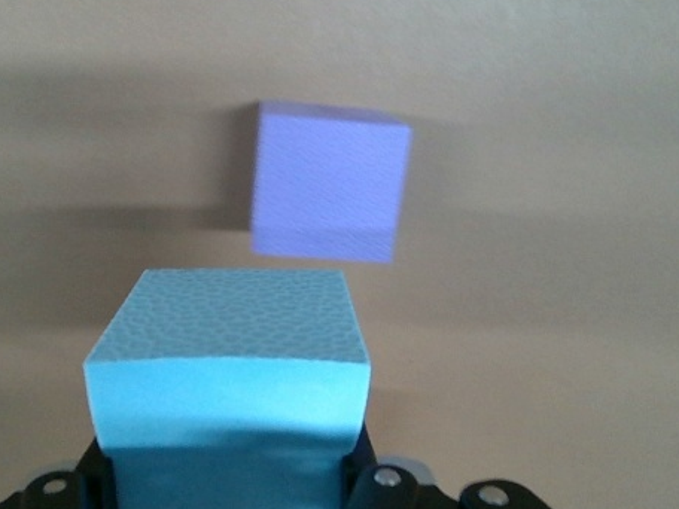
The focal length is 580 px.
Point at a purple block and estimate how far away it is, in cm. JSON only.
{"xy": [331, 182], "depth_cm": 23.2}
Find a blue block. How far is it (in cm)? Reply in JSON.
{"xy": [227, 402], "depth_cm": 12.0}
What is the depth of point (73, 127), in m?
0.282
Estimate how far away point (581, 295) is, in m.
0.320
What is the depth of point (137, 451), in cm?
12.4
